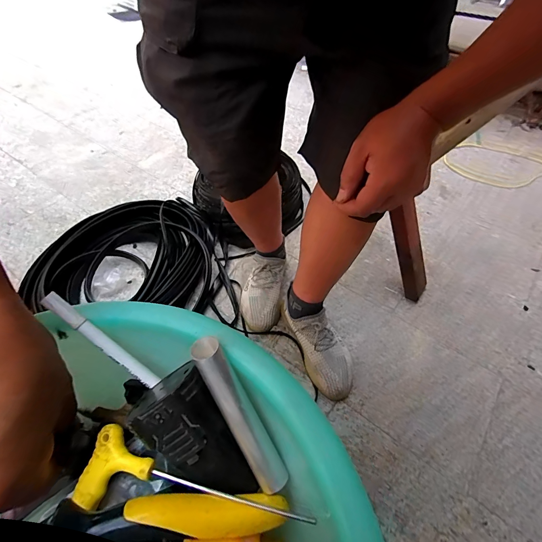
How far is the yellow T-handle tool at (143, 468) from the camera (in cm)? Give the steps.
Edges: (105, 425), (312, 524)
Physical span across the line of sight ≈ 13.7 cm
Apparent span = √((312 - 105)² + (524 - 425)²) = 229 px
Focal length ≈ 320 px
Distance = focal length × physical span / apparent span = 320 × 13.7 / 229 = 19.1 cm
